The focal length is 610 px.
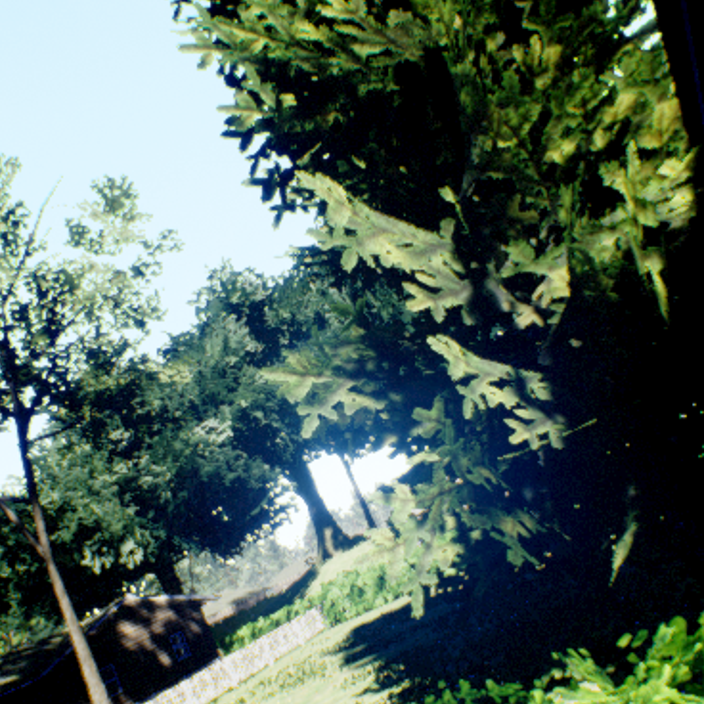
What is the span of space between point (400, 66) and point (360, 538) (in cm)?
5699

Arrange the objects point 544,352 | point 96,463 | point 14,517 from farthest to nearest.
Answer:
point 96,463, point 14,517, point 544,352

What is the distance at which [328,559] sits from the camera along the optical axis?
193 ft

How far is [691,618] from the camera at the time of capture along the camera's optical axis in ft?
26.9

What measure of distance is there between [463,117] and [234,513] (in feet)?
148

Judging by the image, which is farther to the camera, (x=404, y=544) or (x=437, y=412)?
(x=404, y=544)

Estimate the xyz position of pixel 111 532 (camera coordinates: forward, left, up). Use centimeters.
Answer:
(3965, 1622, -1235)

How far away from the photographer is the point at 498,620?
13864 millimetres

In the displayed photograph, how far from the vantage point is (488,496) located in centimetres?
664

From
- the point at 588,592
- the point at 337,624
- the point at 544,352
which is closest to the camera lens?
the point at 544,352

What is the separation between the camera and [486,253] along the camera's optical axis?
7.27 metres

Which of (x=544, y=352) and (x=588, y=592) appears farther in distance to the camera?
(x=588, y=592)

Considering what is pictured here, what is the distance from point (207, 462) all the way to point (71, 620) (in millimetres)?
18376

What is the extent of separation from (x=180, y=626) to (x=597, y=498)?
3520 cm

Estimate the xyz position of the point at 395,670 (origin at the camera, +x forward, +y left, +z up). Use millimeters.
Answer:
(13805, -1006, -7563)

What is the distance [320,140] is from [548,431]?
5.82 m

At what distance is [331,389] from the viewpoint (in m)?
7.99

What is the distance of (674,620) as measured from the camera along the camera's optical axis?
2064mm

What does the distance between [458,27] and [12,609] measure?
50.3 m

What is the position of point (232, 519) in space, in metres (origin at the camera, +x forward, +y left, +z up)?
(46.61, 9.42, -13.34)

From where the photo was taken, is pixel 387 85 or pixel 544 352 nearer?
pixel 544 352

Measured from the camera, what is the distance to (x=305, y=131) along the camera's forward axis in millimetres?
9868

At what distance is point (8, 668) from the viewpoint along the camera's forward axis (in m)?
29.9
